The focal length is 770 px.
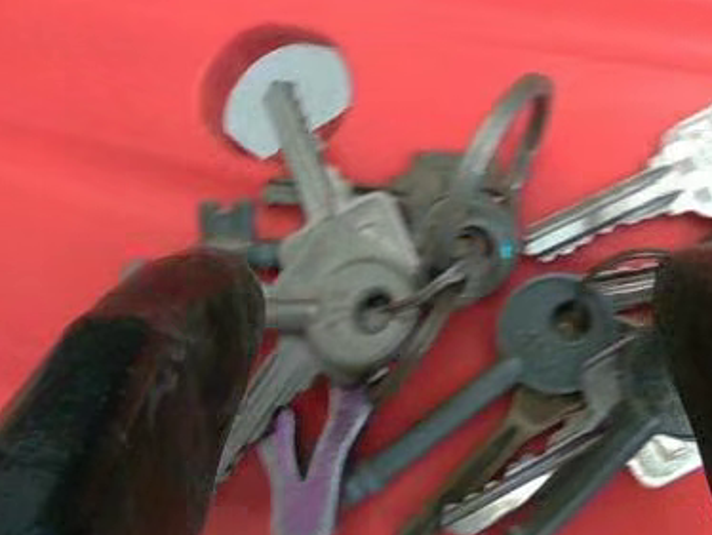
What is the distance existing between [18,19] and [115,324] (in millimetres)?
137

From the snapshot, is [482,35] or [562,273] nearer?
[562,273]

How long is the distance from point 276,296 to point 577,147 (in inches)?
2.26

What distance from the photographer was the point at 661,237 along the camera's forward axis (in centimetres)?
12.3

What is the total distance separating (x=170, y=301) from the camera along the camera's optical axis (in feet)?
0.259

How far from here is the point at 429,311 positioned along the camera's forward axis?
122 millimetres

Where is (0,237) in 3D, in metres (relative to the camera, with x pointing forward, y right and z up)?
(0.166, -0.073, 0.006)

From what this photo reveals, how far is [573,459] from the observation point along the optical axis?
0.106 metres

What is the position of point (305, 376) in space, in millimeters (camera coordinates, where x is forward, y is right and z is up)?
(124, -8, -17)

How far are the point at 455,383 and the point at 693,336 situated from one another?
0.051 meters

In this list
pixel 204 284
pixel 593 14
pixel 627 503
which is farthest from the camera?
pixel 593 14

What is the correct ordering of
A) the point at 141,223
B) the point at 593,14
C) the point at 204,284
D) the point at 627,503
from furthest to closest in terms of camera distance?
1. the point at 141,223
2. the point at 593,14
3. the point at 627,503
4. the point at 204,284

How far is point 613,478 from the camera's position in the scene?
11.3cm

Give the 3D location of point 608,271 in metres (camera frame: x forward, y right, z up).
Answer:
(0.120, 0.040, -0.001)

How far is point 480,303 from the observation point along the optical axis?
13.0 centimetres

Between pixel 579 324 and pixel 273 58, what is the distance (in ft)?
0.274

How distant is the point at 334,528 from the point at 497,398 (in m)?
0.032

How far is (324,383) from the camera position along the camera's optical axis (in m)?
0.130

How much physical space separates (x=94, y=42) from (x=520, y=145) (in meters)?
0.100

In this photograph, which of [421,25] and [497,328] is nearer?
[497,328]

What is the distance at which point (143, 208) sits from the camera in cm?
15.9

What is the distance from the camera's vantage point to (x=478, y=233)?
121mm
